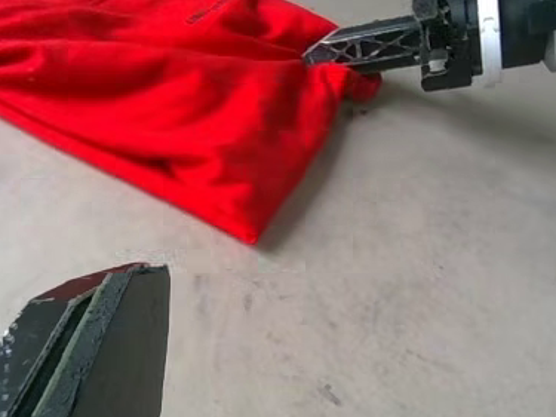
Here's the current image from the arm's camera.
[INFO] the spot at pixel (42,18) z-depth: 30.2 centimetres
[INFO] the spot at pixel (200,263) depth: 21.9 centimetres
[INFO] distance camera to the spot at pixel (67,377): 6.4 centimetres
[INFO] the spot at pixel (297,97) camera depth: 31.9 centimetres
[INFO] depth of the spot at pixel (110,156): 24.7 centimetres
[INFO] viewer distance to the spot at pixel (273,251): 23.5 centimetres
